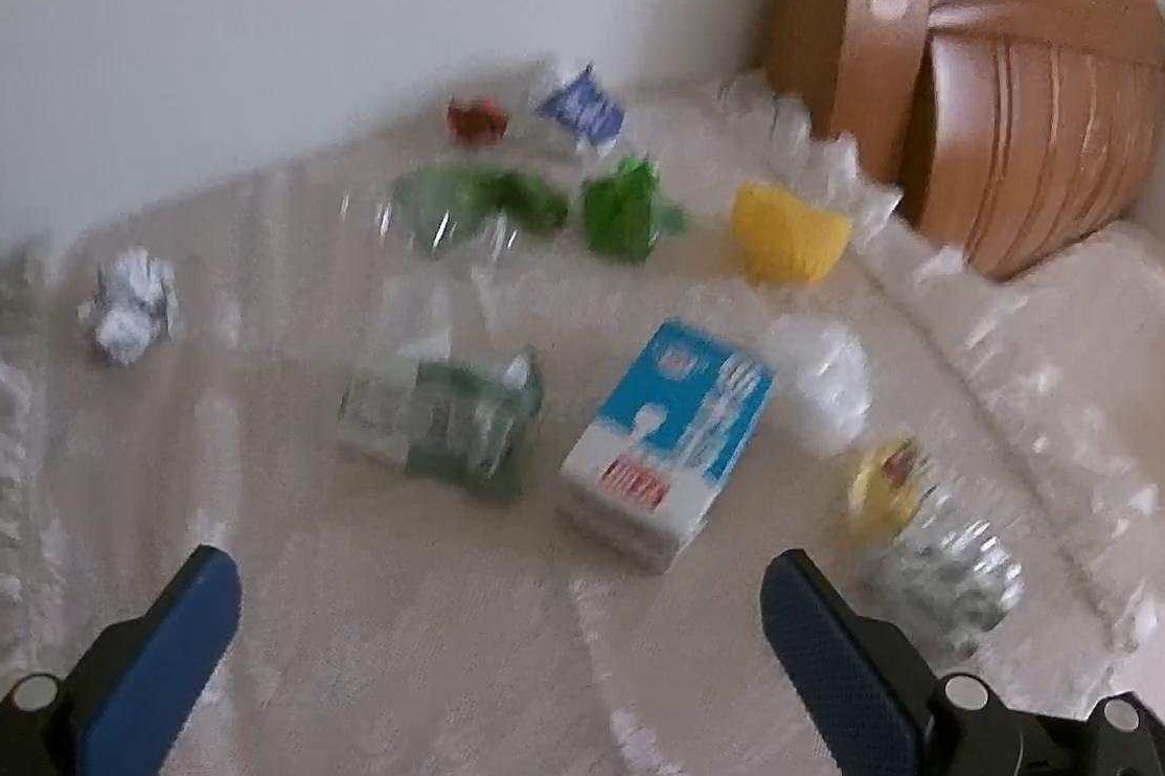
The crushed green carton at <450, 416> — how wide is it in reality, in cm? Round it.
6 cm
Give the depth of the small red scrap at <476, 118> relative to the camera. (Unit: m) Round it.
0.45 m
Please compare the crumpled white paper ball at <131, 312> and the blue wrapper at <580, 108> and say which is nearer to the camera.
The crumpled white paper ball
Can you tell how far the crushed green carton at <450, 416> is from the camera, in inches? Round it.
12 in
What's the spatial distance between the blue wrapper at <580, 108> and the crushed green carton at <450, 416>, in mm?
275 mm
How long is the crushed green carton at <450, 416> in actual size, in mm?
87 mm
